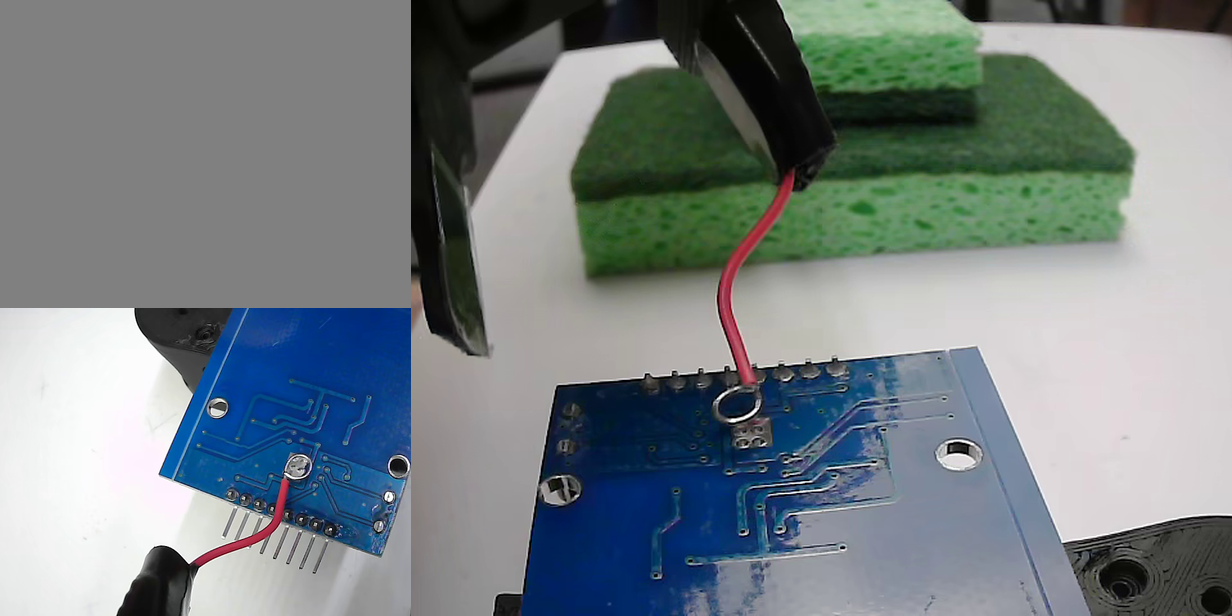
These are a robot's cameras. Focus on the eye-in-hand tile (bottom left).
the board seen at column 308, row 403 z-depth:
16.5 centimeters
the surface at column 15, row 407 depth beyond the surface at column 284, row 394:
14.5 centimeters
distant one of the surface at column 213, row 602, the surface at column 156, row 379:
the surface at column 156, row 379
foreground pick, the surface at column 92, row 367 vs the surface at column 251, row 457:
the surface at column 251, row 457
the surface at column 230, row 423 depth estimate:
17.1 centimeters
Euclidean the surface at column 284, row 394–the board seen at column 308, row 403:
1.0 centimeters
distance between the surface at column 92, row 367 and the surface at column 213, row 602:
18.2 centimeters
